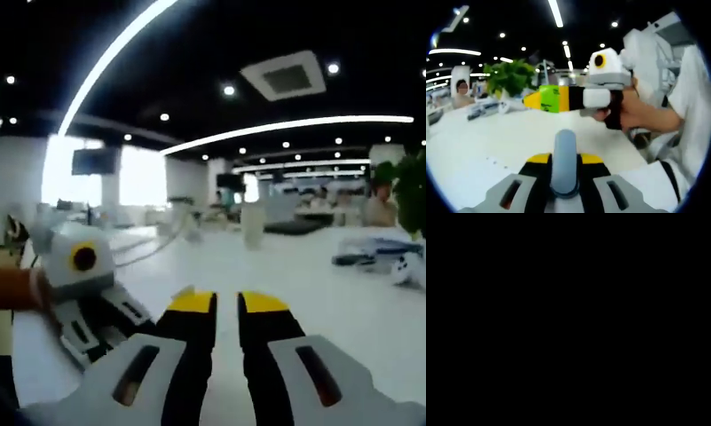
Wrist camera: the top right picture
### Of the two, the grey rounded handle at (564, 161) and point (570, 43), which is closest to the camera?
the grey rounded handle at (564, 161)

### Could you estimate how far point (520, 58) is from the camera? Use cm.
412.9 centimeters

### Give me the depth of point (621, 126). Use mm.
167 millimeters

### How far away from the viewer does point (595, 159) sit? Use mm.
89 millimeters

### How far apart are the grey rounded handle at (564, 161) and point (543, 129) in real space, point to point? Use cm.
16.6 centimeters

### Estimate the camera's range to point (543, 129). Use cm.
22.9 centimeters

